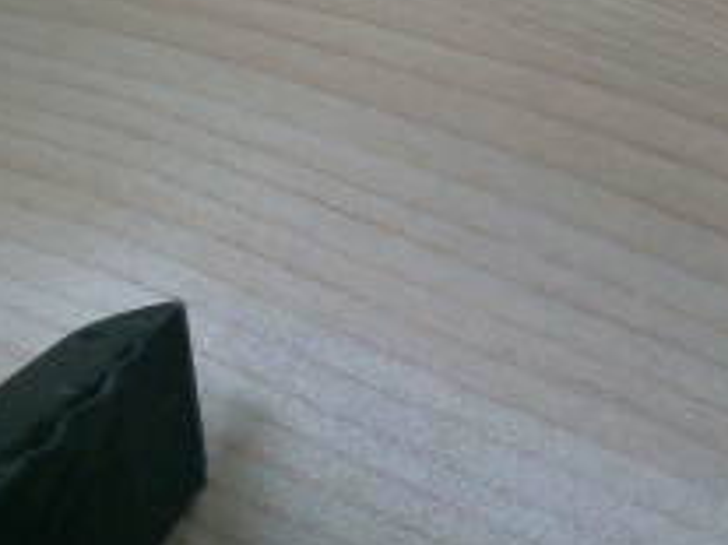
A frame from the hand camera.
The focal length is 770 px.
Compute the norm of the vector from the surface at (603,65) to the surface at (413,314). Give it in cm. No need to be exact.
It comes to 5 cm.
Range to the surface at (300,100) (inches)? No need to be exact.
That's 5 in.
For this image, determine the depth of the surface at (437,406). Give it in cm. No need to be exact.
Roughly 10 cm.
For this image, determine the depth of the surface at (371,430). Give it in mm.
The surface at (371,430) sits about 96 mm away.
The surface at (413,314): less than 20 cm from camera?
yes
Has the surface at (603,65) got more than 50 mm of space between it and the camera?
yes
